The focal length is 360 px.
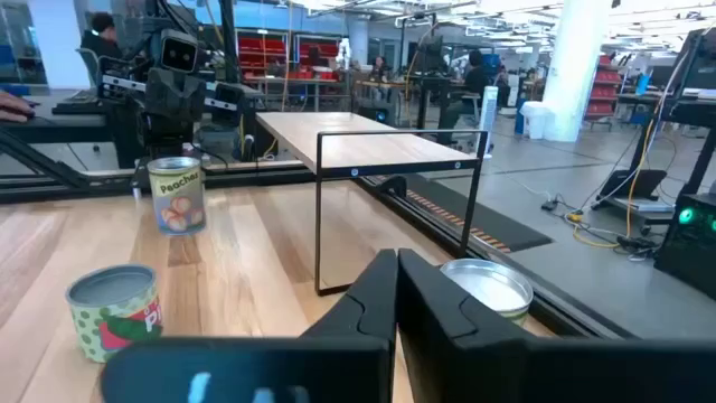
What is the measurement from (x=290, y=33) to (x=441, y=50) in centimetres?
165.8

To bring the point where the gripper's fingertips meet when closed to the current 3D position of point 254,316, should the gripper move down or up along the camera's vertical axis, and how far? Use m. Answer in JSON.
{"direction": "down", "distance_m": 0.092}

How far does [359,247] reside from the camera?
510mm

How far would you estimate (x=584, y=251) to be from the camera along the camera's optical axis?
240.4 cm

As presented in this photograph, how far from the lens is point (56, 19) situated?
3.531 m

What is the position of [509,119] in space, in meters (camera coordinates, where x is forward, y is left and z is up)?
(4.862, -1.995, 1.161)

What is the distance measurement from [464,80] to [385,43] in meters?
1.015

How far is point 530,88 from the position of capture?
4.430 meters

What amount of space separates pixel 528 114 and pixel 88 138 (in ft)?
14.175

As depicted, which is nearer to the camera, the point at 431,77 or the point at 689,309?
the point at 689,309

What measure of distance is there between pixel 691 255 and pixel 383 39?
346.5cm

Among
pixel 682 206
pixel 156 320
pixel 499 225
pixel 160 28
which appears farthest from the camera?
pixel 499 225

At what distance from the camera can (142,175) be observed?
0.656 meters

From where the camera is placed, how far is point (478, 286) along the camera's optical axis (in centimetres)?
26.2

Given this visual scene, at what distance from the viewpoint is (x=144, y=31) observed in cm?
53.4

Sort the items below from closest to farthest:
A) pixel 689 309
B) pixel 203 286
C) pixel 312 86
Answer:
1. pixel 203 286
2. pixel 689 309
3. pixel 312 86

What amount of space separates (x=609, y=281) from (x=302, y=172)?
2094mm

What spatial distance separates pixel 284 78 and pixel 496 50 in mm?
2571

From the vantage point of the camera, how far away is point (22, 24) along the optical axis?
11.385ft

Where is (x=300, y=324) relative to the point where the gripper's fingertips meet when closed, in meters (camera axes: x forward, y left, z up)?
(0.247, 0.070, -0.097)

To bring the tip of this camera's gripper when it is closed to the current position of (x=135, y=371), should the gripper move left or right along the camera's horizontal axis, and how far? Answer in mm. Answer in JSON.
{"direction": "left", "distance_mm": 32}

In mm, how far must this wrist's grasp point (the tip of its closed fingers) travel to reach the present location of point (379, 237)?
436

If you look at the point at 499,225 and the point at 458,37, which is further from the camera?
the point at 458,37

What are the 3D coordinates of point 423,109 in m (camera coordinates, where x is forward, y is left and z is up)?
(3.876, -0.668, 1.029)

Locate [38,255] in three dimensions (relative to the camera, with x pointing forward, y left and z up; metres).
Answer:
(0.445, 0.398, -0.061)

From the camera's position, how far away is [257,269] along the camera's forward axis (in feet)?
1.461

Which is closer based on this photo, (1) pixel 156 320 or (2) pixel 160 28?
(1) pixel 156 320
